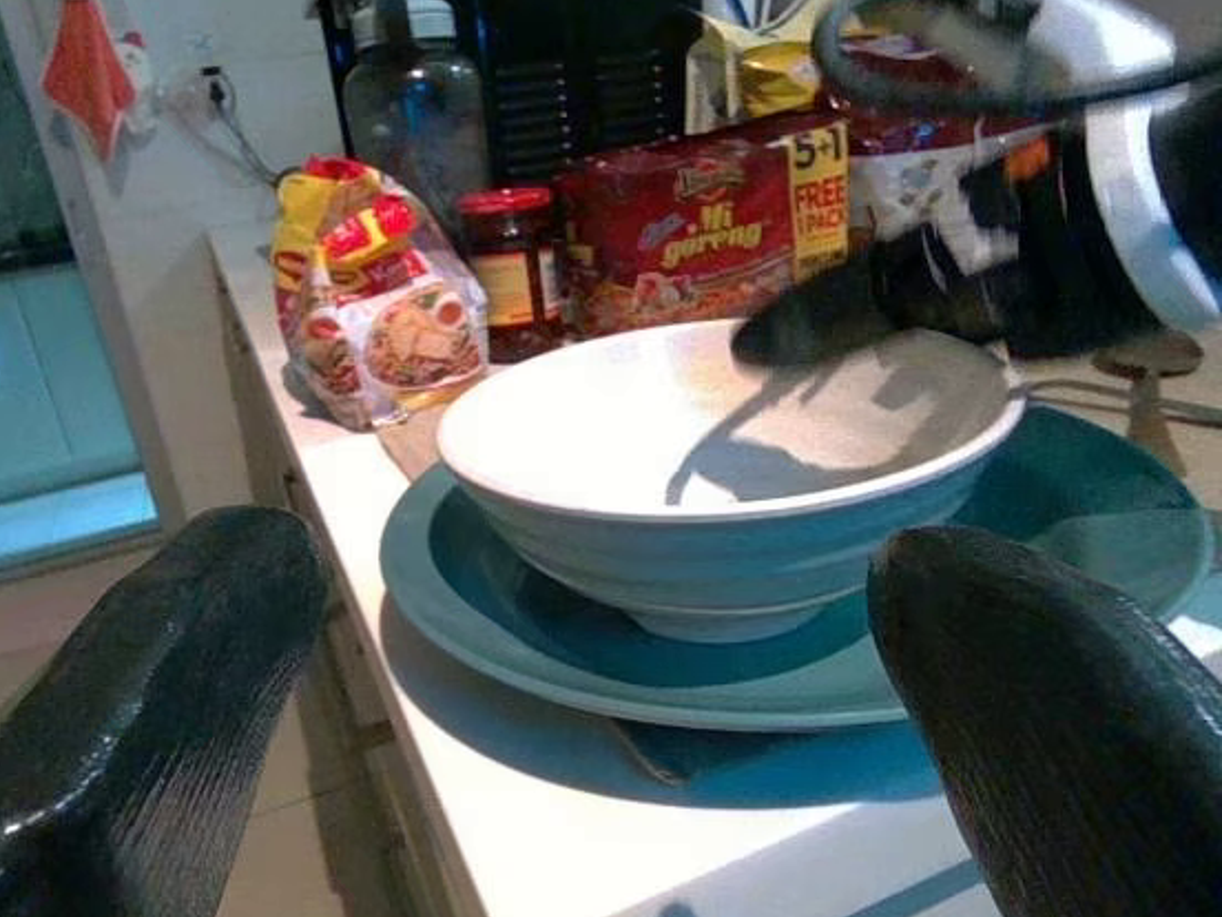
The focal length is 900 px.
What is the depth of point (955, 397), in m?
0.252
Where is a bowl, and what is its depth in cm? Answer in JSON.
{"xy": [738, 452], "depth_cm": 31.6}
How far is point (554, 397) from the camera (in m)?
0.315
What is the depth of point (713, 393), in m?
0.325
